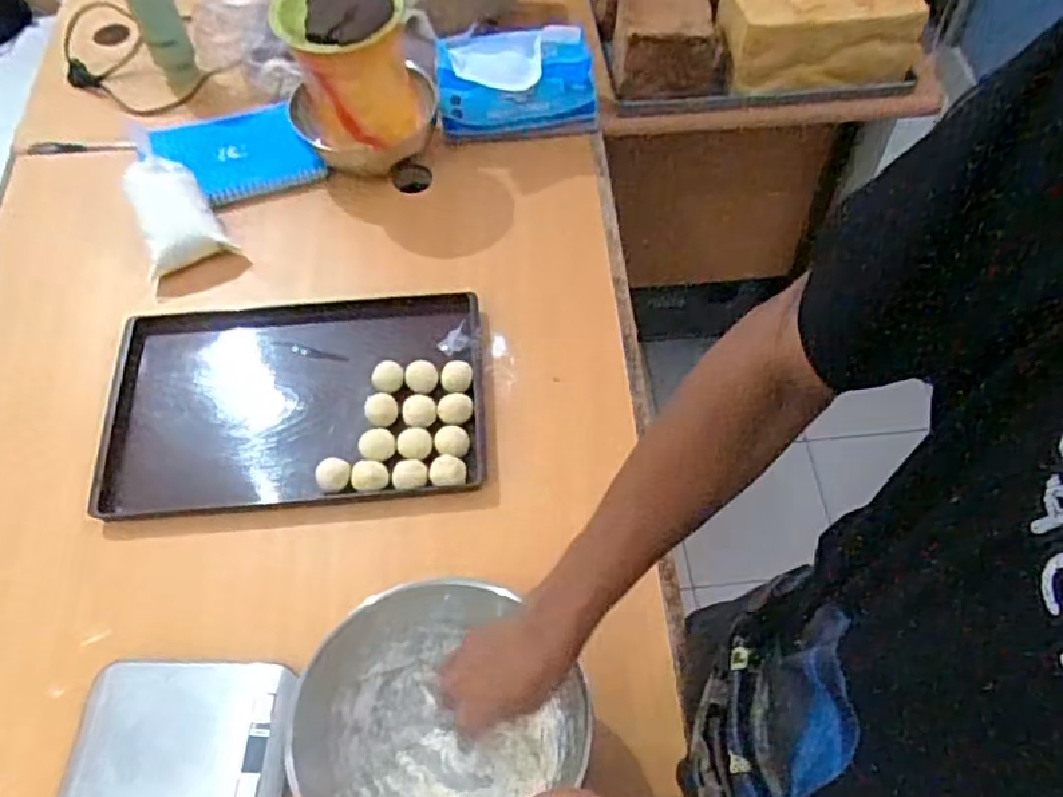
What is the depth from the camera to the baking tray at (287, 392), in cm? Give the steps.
Opposite edges: (103, 424), (481, 395)
Real size parallel to the image plane ≈ 38.7 cm
Size in the image = √((481 - 103)² + (424 - 395)²) = 379 px
Focal length ≈ 780 px
Depth = focal length · real size / size in the image = 780 · 38.7 / 379 = 79.6 cm
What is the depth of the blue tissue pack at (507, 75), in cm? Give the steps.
Opposite edges: (437, 82), (595, 82)
Real size parallel to the image plane ≈ 19.4 cm
Size in the image = 595 - 437 = 158 px
Depth = focal length · real size / size in the image = 780 · 19.4 / 158 = 95.8 cm
